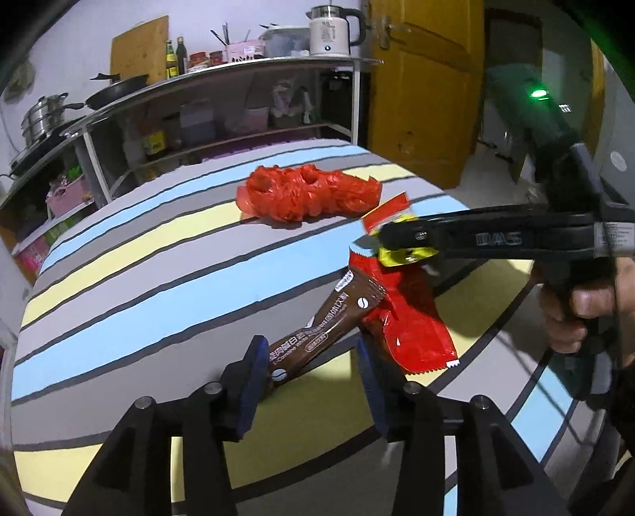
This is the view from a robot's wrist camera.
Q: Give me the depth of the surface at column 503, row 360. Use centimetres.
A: roughly 12.2 cm
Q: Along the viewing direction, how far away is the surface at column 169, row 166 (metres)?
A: roughly 0.945 m
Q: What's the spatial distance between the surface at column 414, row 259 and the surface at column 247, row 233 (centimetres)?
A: roughly 14.4 cm
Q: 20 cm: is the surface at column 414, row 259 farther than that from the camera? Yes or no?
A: no
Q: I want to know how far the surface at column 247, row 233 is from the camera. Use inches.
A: roughly 8.4 in
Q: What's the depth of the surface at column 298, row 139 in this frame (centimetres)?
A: roughly 105.5 cm
